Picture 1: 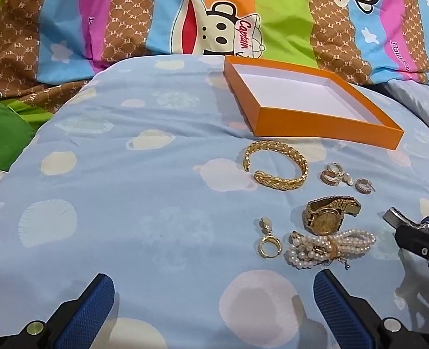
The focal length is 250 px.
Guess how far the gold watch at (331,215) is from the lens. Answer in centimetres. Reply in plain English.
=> The distance between the lens and the gold watch at (331,215) is 16.0 centimetres.
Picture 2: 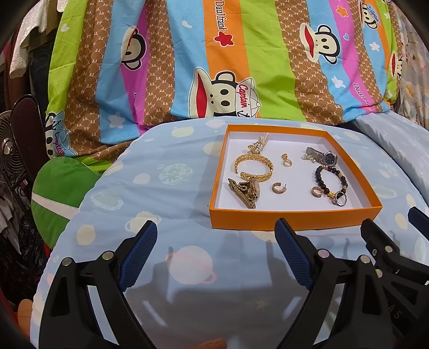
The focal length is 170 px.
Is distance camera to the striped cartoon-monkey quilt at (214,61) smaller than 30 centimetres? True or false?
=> False
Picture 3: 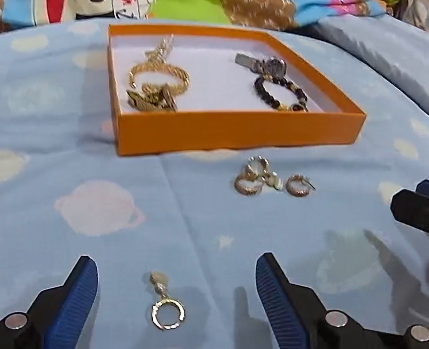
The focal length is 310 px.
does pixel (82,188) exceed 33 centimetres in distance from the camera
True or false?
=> False
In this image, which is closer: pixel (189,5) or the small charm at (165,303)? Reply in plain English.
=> Looking at pixel (189,5) and the small charm at (165,303), the camera sits closer to the small charm at (165,303).
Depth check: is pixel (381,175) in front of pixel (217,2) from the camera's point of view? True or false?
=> True
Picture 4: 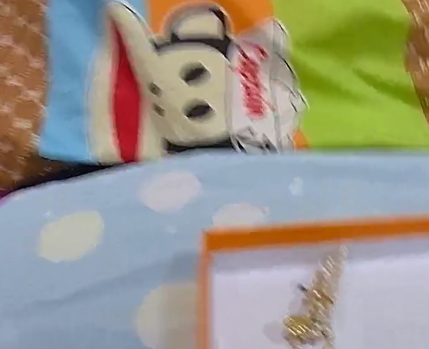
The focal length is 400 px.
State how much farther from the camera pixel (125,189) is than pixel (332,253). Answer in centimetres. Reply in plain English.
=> The depth of pixel (125,189) exceeds that of pixel (332,253) by 10.1 centimetres.
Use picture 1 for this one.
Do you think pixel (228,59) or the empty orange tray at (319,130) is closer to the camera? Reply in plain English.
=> Of the two, pixel (228,59) and the empty orange tray at (319,130), the one nearest the camera is the empty orange tray at (319,130).
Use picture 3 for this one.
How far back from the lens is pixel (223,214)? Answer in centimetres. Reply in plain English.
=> Pixel (223,214) is at a depth of 17.9 centimetres.
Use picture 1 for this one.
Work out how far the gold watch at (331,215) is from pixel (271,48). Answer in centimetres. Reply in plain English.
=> The distance separating the gold watch at (331,215) and pixel (271,48) is roughly 51.4 centimetres.
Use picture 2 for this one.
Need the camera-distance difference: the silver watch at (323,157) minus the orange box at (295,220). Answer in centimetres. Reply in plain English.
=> The front-to-back separation from the orange box at (295,220) back to the silver watch at (323,157) is 9.2 centimetres.
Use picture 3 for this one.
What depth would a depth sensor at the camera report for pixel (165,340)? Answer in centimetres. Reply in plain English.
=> Pixel (165,340) sits 12.0 centimetres from the camera.
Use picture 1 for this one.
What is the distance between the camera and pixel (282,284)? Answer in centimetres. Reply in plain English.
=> The range from the camera to pixel (282,284) is 13.3 centimetres.
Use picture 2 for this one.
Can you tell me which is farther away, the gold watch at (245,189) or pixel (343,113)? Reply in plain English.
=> Measured from the camera, the farther of the gold watch at (245,189) and pixel (343,113) is pixel (343,113).
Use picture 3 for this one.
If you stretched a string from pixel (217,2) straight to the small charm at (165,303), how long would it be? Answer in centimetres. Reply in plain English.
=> Taking depth into account, pixel (217,2) and the small charm at (165,303) are 56.4 centimetres apart.
